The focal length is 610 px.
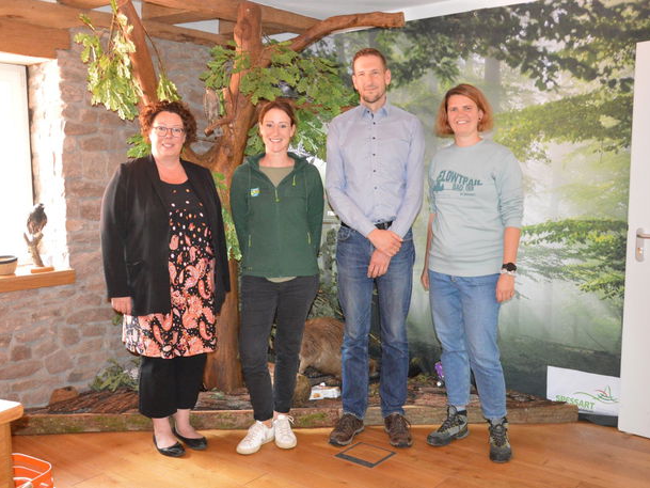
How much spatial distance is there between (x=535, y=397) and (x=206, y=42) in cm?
330

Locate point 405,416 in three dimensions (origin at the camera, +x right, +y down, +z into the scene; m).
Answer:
(0.43, 0.93, 3.30)

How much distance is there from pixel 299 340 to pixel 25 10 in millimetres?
2346

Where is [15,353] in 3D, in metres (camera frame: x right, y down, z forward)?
(-1.81, 0.64, 3.57)

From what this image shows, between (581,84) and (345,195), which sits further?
(581,84)

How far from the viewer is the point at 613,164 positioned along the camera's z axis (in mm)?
3552

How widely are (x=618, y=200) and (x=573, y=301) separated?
2.15 ft

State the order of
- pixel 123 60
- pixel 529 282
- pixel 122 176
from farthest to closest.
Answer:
pixel 529 282, pixel 123 60, pixel 122 176

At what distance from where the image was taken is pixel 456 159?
2895 mm

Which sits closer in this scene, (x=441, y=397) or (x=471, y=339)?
(x=471, y=339)

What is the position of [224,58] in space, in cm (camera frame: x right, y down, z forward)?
(-61, -112, 371)

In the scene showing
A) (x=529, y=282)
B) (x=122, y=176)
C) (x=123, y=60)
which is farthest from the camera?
(x=529, y=282)

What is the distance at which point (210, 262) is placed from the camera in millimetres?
2903

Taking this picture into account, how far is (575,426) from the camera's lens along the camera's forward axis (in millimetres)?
3523

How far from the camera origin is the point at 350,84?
4633mm

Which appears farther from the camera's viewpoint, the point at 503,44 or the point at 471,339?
the point at 503,44

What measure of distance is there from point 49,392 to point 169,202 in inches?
70.4

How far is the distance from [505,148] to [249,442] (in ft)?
6.11

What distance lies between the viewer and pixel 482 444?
10.3 feet

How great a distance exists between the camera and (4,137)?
12.4 ft

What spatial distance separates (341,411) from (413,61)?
2.44m

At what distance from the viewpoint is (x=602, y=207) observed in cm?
361

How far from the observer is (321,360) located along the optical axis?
13.8 ft
